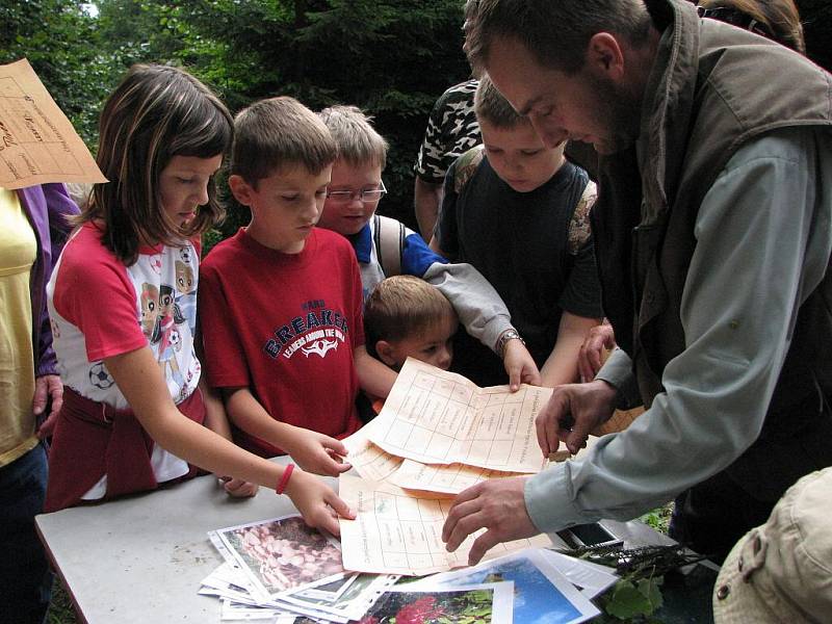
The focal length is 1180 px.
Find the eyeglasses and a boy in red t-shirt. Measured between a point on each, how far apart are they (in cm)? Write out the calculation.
Eyeglasses: at (358, 195), depth ~ 231.0 cm
Boy in red t-shirt: at (286, 300), depth ~ 209.9 cm
Gap across the image ~ 23.8 cm
Depth gap = 231.0 - 209.9 = 21.1 cm
Total distance = sqrt(gap across the image**2 + depth gap**2) = sqrt(23.8**2 + 21.1**2) = 31.8 cm
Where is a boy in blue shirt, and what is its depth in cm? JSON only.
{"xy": [522, 238], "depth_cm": 228.4}
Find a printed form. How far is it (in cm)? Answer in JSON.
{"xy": [405, 530], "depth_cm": 176.9}
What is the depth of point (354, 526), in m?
1.78
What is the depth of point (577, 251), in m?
2.26
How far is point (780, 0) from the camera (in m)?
2.05
